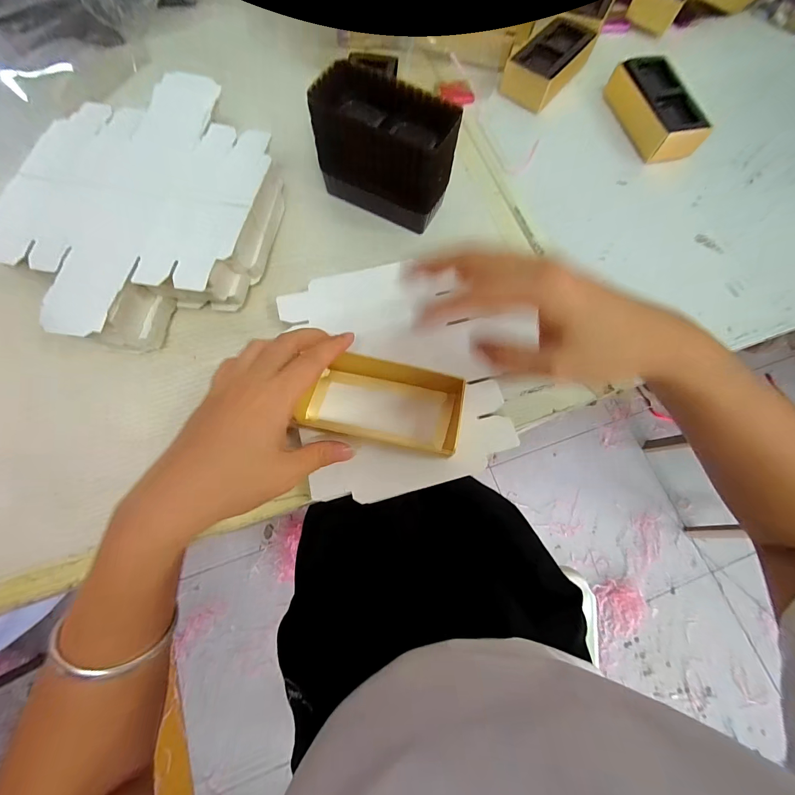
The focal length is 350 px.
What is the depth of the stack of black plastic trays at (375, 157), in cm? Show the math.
Opposite edges: (306, 96), (453, 162)
Physical size ≈ 14.4 cm
Size in pixels = √((453 − 306)² + (162 − 96)²) = 161 px
Distance from the camera = focal length × physical size / size in pixels = 350 × 14.4 / 161 = 31.3 cm
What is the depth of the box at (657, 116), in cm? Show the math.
Opposite edges: (622, 61), (686, 157)
Physical size ≈ 12.6 cm
Size in pixels = √((686 − 622)² + (157 − 61)²) = 115 px
Distance from the camera = focal length × physical size / size in pixels = 350 × 12.6 / 115 = 38.3 cm
